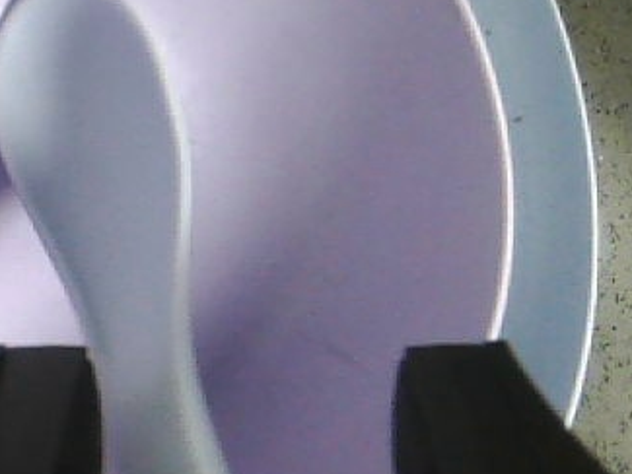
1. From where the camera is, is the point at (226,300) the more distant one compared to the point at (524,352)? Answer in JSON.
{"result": false}
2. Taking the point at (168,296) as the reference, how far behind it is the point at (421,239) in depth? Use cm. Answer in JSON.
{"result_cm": 4.0}
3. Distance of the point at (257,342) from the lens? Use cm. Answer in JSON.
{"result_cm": 19.2}
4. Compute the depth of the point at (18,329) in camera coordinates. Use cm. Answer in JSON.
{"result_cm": 18.4}
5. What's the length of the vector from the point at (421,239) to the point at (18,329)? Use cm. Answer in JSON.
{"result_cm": 7.9}
